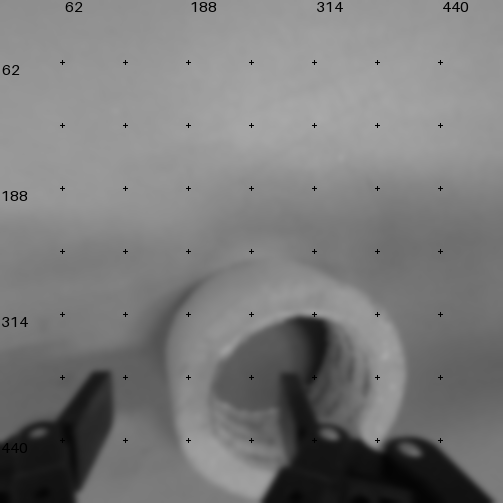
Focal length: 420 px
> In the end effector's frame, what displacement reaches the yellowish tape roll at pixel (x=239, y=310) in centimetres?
2 centimeters to the right; 4 centimeters up; 1 centimeter forward
